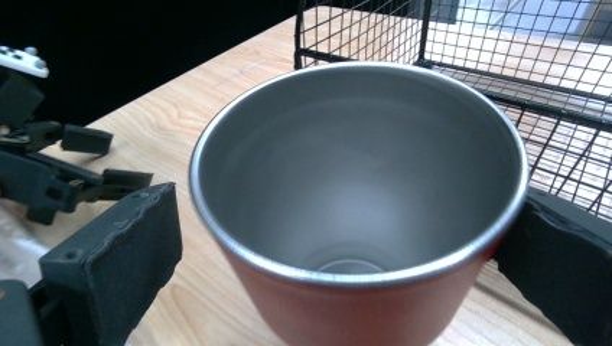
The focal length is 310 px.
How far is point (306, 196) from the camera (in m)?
0.134
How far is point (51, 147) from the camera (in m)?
0.318
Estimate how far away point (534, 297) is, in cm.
7.2
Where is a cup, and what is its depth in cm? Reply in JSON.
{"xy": [357, 179], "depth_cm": 13.4}
